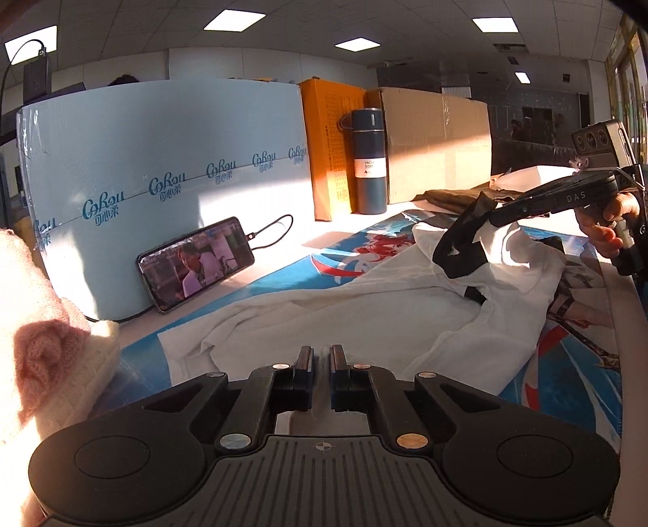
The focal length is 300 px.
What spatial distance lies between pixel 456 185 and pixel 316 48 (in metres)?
4.634

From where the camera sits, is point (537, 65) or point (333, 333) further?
point (537, 65)

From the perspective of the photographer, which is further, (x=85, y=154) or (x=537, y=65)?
(x=537, y=65)

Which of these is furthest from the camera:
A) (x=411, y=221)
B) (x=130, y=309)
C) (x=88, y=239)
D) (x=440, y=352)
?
(x=411, y=221)

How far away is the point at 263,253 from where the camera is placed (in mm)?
453

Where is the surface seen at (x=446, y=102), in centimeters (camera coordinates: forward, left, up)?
(63.4, -30.9, 45.0)

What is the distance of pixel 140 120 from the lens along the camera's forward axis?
26.1 centimetres

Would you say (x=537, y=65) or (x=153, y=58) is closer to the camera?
(x=153, y=58)

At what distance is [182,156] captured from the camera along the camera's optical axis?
1.054 ft

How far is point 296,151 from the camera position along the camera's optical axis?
0.498 metres

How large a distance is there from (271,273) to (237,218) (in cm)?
10.1

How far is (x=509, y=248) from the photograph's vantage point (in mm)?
279

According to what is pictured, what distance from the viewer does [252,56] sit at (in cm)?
353.4

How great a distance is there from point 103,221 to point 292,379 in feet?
0.942

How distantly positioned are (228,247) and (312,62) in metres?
5.295

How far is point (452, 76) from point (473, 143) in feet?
18.430

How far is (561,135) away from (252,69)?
5396 mm

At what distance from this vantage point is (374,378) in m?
0.092

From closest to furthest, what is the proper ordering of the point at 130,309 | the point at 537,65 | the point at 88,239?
the point at 88,239 < the point at 130,309 < the point at 537,65

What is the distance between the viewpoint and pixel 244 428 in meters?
0.064

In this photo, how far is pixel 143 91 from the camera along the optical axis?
0.826ft

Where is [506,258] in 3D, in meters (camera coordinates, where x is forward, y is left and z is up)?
(0.281, -0.192, 0.022)

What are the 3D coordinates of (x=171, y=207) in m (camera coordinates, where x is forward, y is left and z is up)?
(0.323, 0.184, 0.086)
